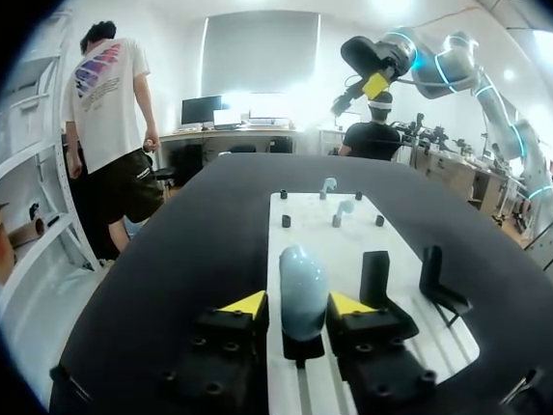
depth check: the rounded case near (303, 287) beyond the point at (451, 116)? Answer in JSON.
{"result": false}

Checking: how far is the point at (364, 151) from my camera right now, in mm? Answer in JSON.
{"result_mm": 1441}

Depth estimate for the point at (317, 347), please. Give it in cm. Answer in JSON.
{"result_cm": 8.3}

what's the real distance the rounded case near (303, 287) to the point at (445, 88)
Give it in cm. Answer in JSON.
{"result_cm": 47.6}

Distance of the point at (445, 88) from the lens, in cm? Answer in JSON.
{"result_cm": 25.7}

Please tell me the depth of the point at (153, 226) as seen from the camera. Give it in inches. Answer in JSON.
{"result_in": 9.5}

